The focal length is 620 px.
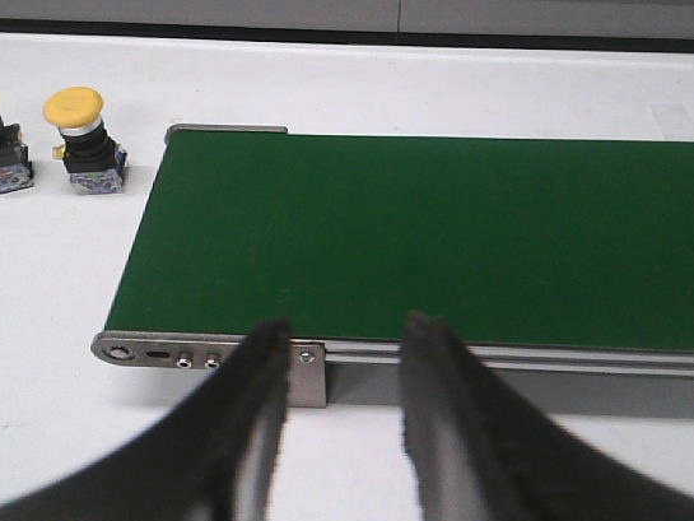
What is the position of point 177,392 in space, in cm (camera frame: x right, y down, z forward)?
(-9.7, 7.6, 36.7)

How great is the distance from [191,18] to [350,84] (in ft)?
0.550

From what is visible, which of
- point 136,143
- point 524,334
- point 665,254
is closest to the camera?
point 524,334

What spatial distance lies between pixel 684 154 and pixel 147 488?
0.404 meters

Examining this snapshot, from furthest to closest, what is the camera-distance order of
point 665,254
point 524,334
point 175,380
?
point 175,380, point 665,254, point 524,334

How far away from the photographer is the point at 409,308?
1.050ft

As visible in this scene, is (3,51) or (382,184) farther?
(3,51)

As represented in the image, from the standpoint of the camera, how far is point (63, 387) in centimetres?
36.8

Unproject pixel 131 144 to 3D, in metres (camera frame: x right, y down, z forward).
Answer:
(-0.171, -0.092, 0.493)

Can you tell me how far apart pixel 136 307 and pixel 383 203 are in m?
0.147

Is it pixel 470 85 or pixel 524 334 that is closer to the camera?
pixel 524 334

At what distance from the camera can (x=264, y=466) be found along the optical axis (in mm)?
102

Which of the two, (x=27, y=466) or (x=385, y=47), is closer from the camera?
(x=27, y=466)

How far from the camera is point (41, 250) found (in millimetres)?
428

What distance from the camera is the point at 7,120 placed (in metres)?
0.509

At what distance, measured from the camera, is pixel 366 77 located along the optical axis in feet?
1.787

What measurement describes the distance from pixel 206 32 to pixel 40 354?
1.119ft

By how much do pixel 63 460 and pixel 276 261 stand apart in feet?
0.506

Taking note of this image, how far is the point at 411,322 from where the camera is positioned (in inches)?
4.98

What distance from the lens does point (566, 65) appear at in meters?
0.554

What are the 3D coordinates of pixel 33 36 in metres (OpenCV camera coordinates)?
(-0.296, -0.211, 0.581)

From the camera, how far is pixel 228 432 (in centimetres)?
8.2

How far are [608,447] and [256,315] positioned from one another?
0.202 metres
